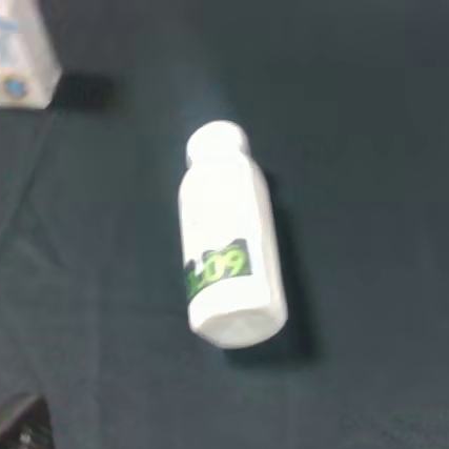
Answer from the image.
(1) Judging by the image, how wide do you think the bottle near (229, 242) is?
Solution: 5.7cm
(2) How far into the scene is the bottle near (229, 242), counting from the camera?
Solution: 37.3cm
